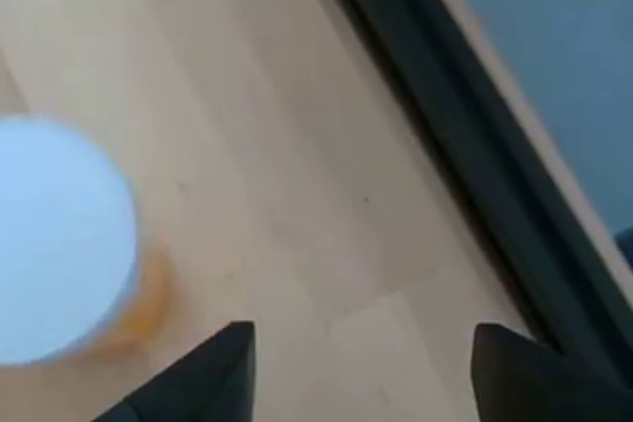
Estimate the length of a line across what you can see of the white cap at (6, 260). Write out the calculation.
Actual size ≈ 4.4 cm
Edges: (6, 117), (6, 365)
Size in the image = 365 - 117 = 248 px
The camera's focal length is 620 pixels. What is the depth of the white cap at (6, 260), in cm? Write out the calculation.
Distance from the camera = focal length × actual size / size in the image = 620 × 4.4 / 248 = 11.0 cm
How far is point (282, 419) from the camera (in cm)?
17.0
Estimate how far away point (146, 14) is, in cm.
19.1
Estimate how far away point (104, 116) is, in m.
0.18
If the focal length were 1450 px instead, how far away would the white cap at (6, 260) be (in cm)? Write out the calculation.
Distance from the camera = focal length × actual size / size in the image = 1450 × 4.4 / 248 = 25.7 cm
